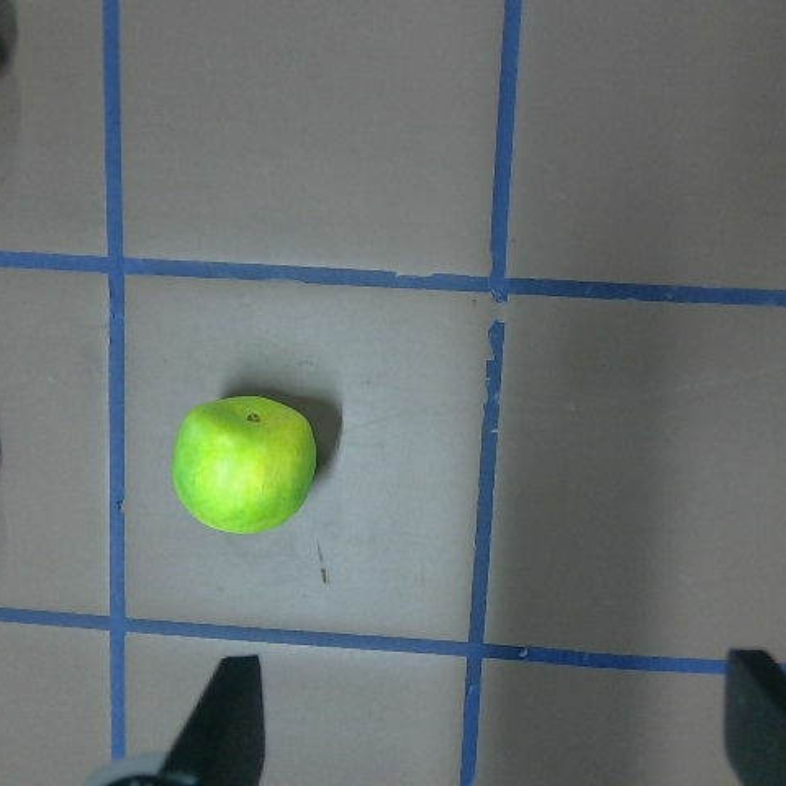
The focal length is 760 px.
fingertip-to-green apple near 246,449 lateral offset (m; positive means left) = +0.114
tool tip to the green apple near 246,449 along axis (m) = 0.253
